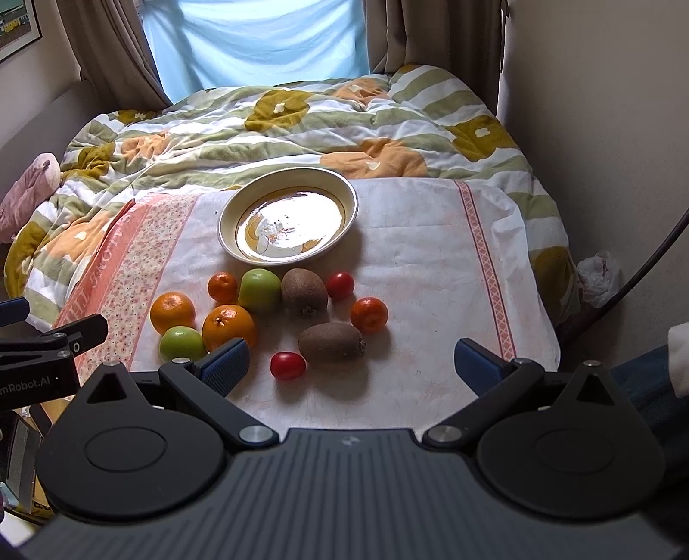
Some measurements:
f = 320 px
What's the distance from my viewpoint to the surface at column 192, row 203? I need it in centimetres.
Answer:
The surface at column 192, row 203 is at a depth of 52.1 centimetres.
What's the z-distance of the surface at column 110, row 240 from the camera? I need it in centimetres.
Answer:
From the lens, the surface at column 110, row 240 is about 47.3 centimetres away.
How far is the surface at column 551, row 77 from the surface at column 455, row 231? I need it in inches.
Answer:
Measured in 3D, the distance from the surface at column 551, row 77 to the surface at column 455, row 231 is 34.9 inches.
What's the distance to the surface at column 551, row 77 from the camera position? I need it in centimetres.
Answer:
The surface at column 551, row 77 appears at a camera distance of 79.4 centimetres.
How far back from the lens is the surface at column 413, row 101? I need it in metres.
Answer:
Along the camera's viewing axis, the surface at column 413, row 101 is 1.063 metres out.
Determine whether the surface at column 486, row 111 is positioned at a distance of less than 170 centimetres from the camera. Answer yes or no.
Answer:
Yes.
